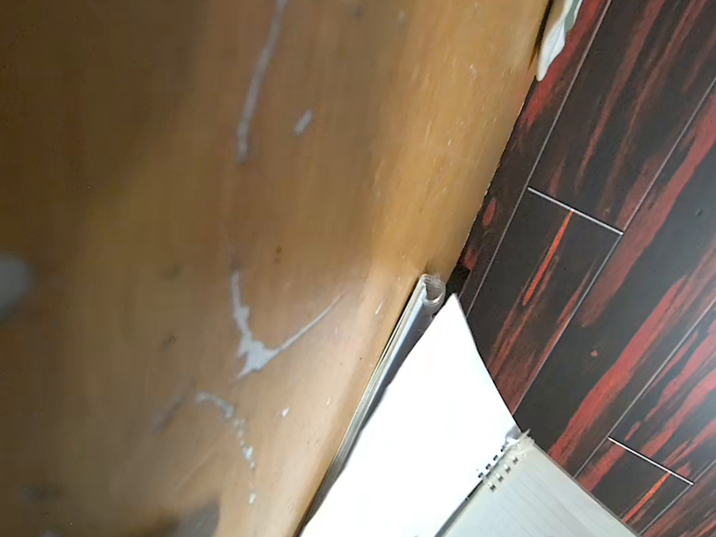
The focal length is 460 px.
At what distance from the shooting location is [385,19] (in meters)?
0.07

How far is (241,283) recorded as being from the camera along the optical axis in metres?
0.07

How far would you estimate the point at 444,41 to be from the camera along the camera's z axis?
0.355ft

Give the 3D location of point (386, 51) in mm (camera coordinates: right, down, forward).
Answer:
(5, -34, 80)

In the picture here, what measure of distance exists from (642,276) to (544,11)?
0.30 meters

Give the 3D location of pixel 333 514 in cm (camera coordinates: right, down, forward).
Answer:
(-1.1, 11.1, 21.2)

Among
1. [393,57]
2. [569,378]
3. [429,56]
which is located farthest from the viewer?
[569,378]

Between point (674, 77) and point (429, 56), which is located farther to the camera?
point (674, 77)

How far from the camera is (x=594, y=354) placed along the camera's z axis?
1.671 ft

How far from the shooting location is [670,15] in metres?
0.39

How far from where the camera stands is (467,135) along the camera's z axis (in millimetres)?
203

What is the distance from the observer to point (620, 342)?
49.0cm

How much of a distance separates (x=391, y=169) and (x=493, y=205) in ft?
1.39

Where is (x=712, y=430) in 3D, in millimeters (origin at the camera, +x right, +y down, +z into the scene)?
(396, 169, 477)

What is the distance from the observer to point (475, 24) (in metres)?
0.13

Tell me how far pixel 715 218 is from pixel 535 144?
0.18 meters

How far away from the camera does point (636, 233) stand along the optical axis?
449 mm

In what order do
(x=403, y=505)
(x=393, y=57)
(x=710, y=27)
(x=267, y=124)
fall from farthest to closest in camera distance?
(x=710, y=27) > (x=403, y=505) > (x=393, y=57) > (x=267, y=124)

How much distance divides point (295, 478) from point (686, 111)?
0.44 metres

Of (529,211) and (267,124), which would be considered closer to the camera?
(267,124)

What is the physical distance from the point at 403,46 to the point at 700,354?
52.5cm

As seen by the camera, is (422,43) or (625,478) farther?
(625,478)

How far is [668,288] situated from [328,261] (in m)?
0.48
